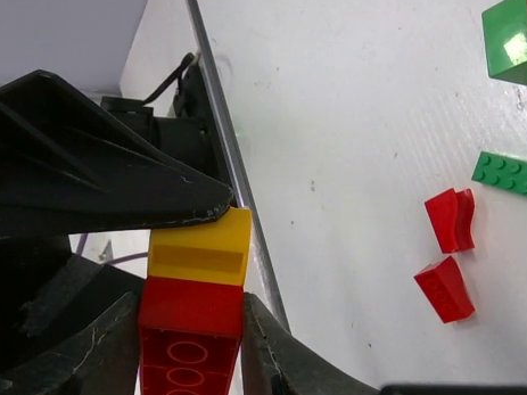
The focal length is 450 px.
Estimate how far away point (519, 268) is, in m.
0.22
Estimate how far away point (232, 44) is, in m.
0.47
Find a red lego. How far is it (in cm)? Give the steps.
Position in the image: (450, 208)
Endpoints: (446, 191), (465, 249)
Size in pixels = √((465 − 446)² + (249 − 191)²) = 61 px
Physical size ≈ 3.4 cm
Depth = focal length × physical size ÷ size in pixels = 450 × 3.4 ÷ 61 = 25.1 cm
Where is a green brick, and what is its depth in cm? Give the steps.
Position in the image: (497, 171)
Endpoints: (509, 190), (516, 160)
Size in pixels = √((516 − 509)² + (190 − 160)²) = 31 px
Physical size ≈ 1.5 cm
Depth = focal length × physical size ÷ size in pixels = 450 × 1.5 ÷ 31 = 21.8 cm
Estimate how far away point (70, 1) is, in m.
0.65
